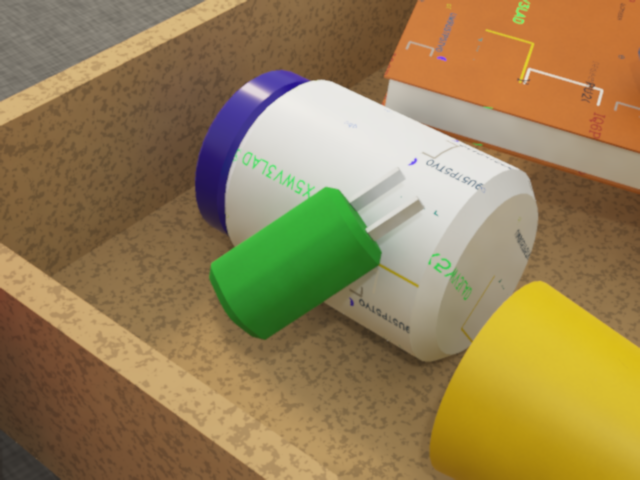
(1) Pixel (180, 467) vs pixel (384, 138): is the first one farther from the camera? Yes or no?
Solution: no
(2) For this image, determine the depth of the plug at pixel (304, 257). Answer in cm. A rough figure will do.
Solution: Roughly 32 centimetres from the viewpoint.
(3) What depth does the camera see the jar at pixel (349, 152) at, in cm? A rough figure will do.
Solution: That's 36 centimetres.
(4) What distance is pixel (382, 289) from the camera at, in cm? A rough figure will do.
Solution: Roughly 34 centimetres from the viewpoint.
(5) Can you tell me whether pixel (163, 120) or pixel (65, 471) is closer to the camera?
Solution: It's pixel (65, 471).
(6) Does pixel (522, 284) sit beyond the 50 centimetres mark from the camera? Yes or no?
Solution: no
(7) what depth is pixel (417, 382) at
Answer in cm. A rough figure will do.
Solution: It's roughly 37 centimetres from the lens.
